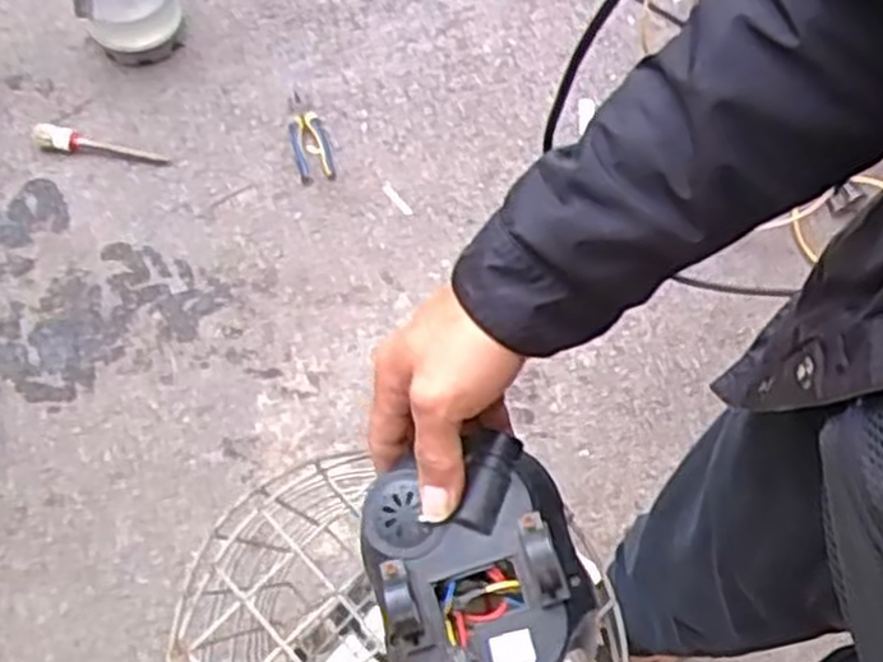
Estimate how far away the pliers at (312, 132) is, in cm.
155.4
